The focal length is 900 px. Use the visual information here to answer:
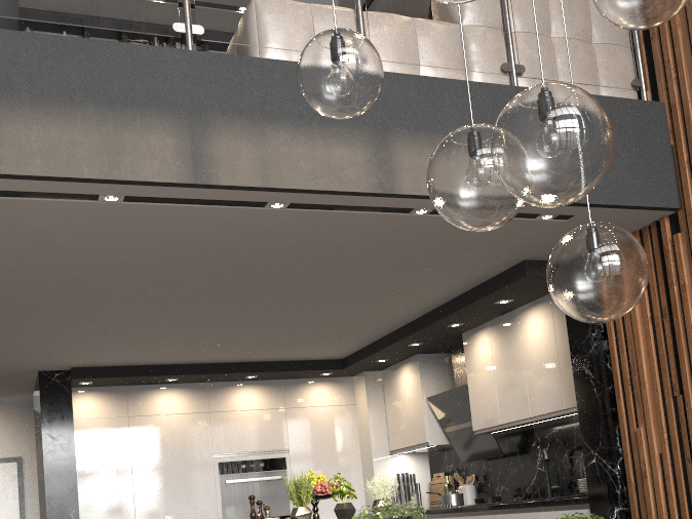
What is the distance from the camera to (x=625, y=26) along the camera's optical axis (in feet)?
6.73

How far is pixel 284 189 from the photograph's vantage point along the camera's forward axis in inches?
160

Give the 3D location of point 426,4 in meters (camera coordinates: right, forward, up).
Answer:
(0.41, 4.71, 1.25)

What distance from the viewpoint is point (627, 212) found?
4.84 meters

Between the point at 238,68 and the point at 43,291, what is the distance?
201 cm

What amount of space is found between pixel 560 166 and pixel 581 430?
4001mm

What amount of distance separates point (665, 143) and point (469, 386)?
283cm

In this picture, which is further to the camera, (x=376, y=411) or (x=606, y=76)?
(x=376, y=411)

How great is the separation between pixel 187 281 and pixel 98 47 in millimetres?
1753

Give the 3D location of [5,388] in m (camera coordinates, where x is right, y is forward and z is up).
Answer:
(-3.12, 8.35, -1.19)

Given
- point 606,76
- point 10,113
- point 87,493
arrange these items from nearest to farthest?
1. point 10,113
2. point 606,76
3. point 87,493

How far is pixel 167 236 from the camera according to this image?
455cm

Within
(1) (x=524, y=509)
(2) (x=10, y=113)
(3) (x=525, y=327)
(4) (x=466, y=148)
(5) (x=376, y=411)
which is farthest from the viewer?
(5) (x=376, y=411)

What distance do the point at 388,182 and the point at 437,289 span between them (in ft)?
6.66

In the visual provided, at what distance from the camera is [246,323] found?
6635mm

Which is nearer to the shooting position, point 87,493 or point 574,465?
point 574,465

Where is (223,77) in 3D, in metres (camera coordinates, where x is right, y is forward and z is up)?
(-0.53, 4.10, 0.78)

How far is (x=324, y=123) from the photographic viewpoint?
13.8 feet

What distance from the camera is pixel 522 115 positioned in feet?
5.68

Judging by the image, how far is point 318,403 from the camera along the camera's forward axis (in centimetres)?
880

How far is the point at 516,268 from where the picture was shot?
5671 millimetres

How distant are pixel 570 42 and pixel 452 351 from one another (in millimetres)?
3442
